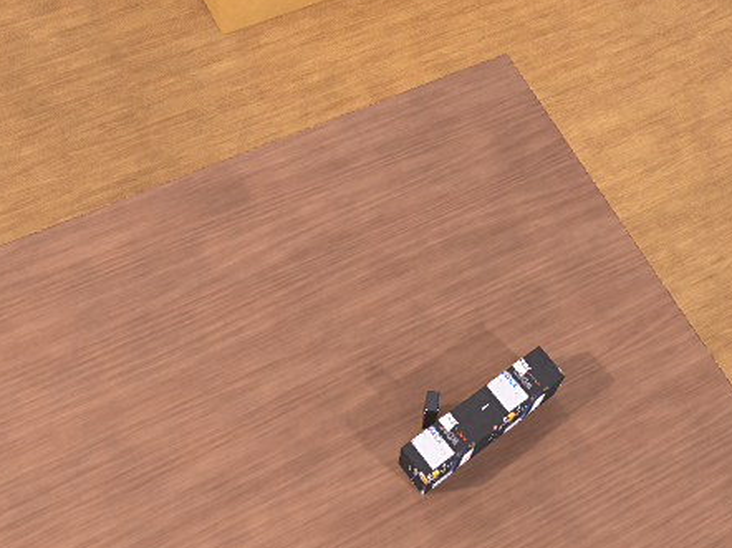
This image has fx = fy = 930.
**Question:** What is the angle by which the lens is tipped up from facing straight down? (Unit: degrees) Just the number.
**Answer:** 26

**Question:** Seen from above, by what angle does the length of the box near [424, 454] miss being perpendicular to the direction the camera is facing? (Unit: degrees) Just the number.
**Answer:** 36

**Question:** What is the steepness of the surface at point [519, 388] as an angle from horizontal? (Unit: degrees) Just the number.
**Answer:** 0

